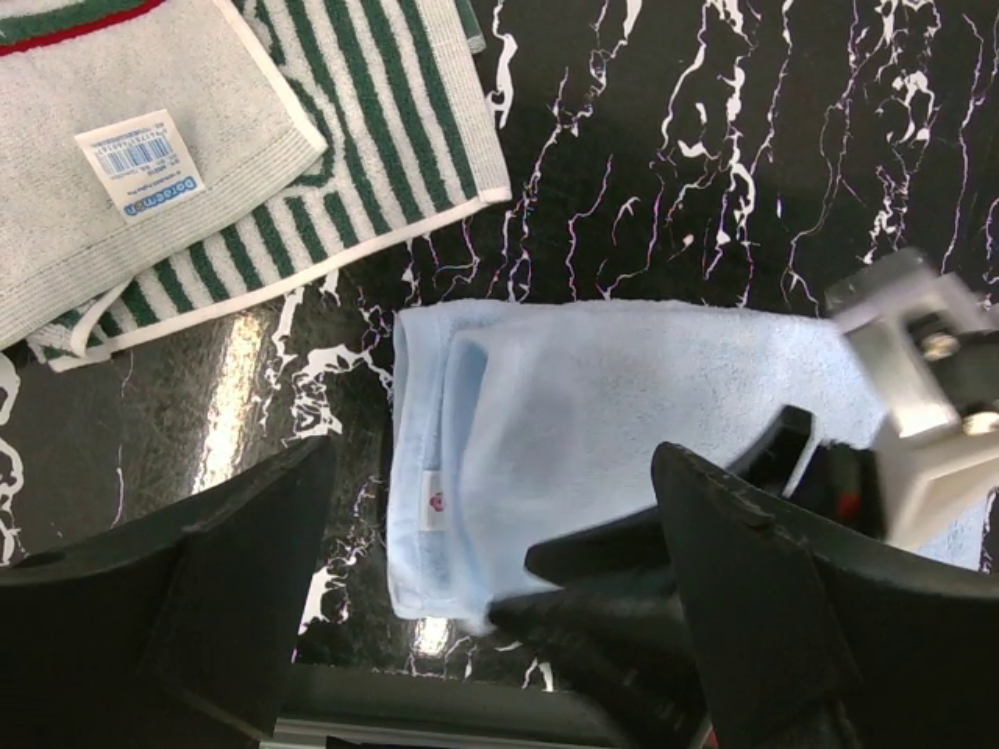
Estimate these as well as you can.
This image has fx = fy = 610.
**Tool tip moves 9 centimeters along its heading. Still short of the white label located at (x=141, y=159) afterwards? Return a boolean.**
true

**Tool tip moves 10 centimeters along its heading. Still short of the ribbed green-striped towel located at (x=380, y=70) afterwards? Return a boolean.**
true

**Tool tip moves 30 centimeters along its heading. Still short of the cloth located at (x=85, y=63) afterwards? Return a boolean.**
false

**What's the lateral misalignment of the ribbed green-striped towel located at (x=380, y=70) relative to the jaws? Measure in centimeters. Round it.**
left 6 centimeters

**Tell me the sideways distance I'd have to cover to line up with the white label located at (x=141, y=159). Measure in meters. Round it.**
left 0.14 meters

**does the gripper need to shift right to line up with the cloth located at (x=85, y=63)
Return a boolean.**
false

